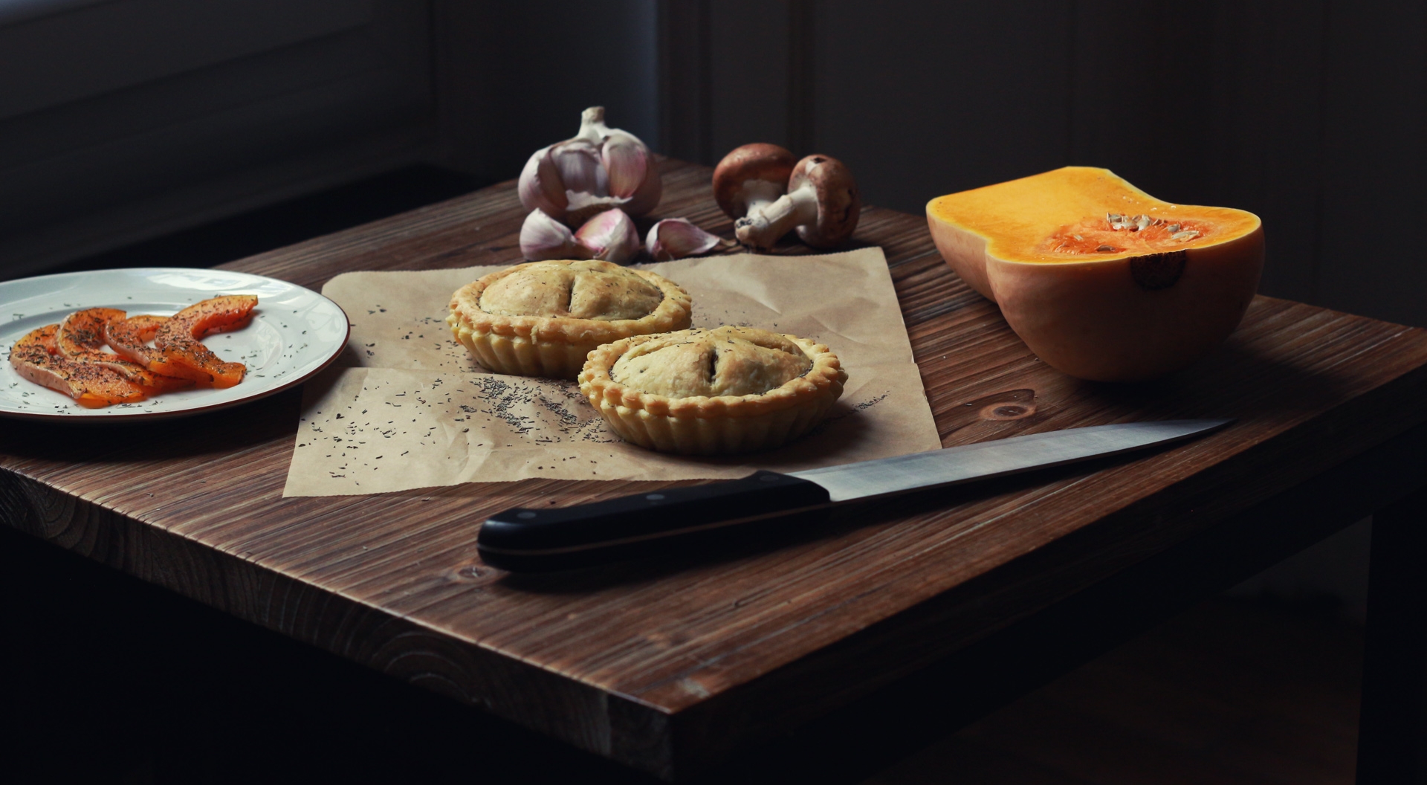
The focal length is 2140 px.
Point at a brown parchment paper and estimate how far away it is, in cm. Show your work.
Pixel: (551, 426)
Edge pixels: (305, 414), (910, 351)
Span in the image = √((910 - 305)² + (414 - 351)²) = 608 px
True span ≈ 25.1 cm
Depth = focal length · true span / span in the image = 2140 · 25.1 / 608 = 88.3 cm
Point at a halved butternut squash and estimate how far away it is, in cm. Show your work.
Pixel: (1104, 270)
Edge pixels: (932, 230), (1248, 302)
Span in the image = √((1248 - 932)² + (302 - 230)²) = 324 px
True span ≈ 13.0 cm
Depth = focal length · true span / span in the image = 2140 · 13.0 / 324 = 85.9 cm
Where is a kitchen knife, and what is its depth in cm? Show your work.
Pixel: (789, 494)
Edge pixels: (481, 551), (1223, 420)
Span in the image = √((1223 - 481)² + (551 - 420)²) = 753 px
True span ≈ 26.4 cm
Depth = focal length · true span / span in the image = 2140 · 26.4 / 753 = 75.0 cm
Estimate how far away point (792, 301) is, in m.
0.99
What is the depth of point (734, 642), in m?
0.70
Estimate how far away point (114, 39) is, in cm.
142.5
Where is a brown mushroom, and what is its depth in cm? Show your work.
Pixel: (806, 207)
Edge pixels: (738, 240), (856, 184)
Span in the image = √((856 - 738)² + (240 - 184)²) = 131 px
True span ≈ 6.5 cm
Depth = focal length · true span / span in the image = 2140 · 6.5 / 131 = 106.2 cm
